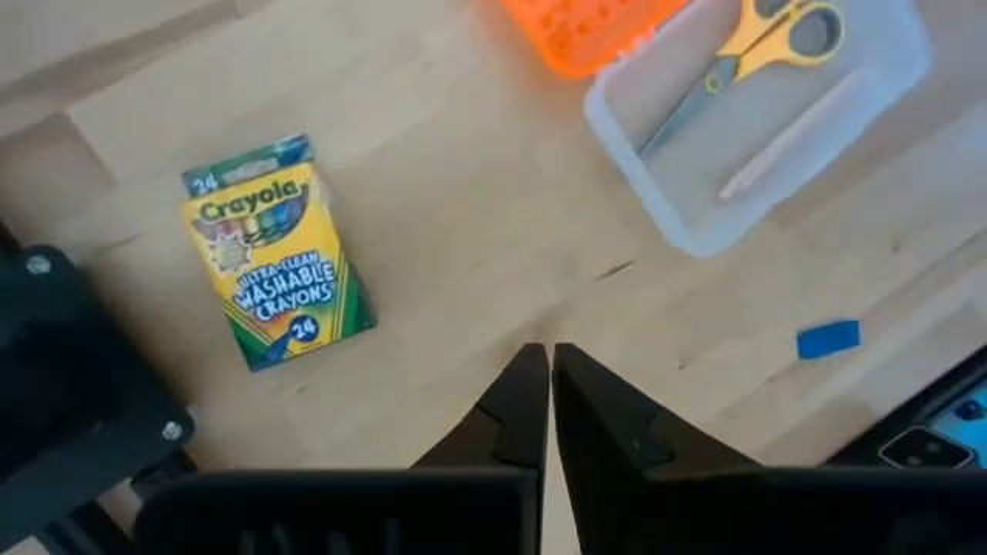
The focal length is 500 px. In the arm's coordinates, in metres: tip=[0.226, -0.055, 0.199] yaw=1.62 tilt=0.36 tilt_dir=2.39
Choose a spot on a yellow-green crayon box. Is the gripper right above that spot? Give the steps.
Yellow-green crayon box: pixel (279, 250)
Where the gripper would land: (429, 281)
Gap right in the image ≈ -0.080 m
Gap up in the image ≈ 0.022 m
Image right, in the arm's axes = (cos(yaw), sin(yaw)) = (cos(1.62), sin(1.62)) = (-0.049, 0.999)
Image up, in the arm's axes = (-sin(yaw), cos(yaw)) = (-0.999, -0.049)
Move = gap right · image right + gap up · image up = -0.080 · (-0.049, 0.999) + 0.022 · (-0.999, -0.049) = (-0.018, -0.081) m
Target = tip + move = (0.226, -0.055) + (-0.018, -0.081) = (0.208, -0.136) m
Length of the move = √((-0.018)² + (-0.081)²) = 0.083 m
Lined up (within 0.02 m)? 0.083 ≥ 0.02, so no
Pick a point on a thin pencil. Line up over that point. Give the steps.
Thin pencil: pixel (787, 136)
Where the gripper would land: (429, 281)
Gap right in the image ≈ 0.244 m
Gap up in the image ≈ 0.094 m
Image right, in the arm's axes = (cos(yaw), sin(yaw)) = (cos(1.62), sin(1.62)) = (-0.049, 0.999)
Image up, in the arm's axes = (-sin(yaw), cos(yaw)) = (-0.999, -0.049)
Move = gap right · image right + gap up · image up = 0.244 · (-0.049, 0.999) + 0.094 · (-0.999, -0.049) = (-0.106, 0.239) m
Target = tip + move = (0.226, -0.055) + (-0.106, 0.239) = (0.120, 0.184) m
Length of the move = √((-0.106)² + 0.239²) = 0.261 m
Lined up before moving (within 0.02 m)? 0.261 ≥ 0.02, so no
